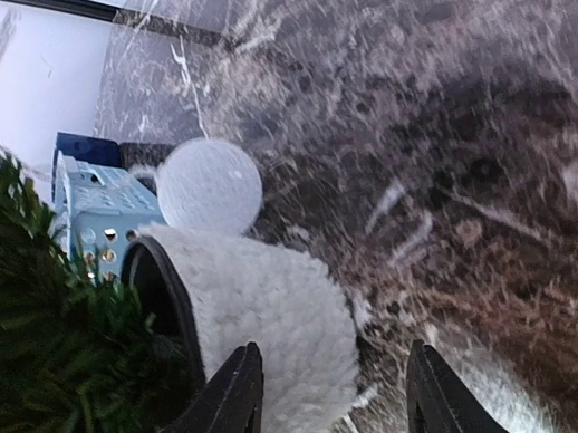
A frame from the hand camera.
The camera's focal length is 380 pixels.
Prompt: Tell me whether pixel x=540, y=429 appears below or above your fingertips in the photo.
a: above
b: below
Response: b

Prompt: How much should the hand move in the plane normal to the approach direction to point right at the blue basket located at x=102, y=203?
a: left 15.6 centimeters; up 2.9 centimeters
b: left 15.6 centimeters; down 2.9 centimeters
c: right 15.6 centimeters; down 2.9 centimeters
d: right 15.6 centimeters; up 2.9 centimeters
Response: b

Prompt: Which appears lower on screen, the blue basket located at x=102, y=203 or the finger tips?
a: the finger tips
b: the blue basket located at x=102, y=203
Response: a

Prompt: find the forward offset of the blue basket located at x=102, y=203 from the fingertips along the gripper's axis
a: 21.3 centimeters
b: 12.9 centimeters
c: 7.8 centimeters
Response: b

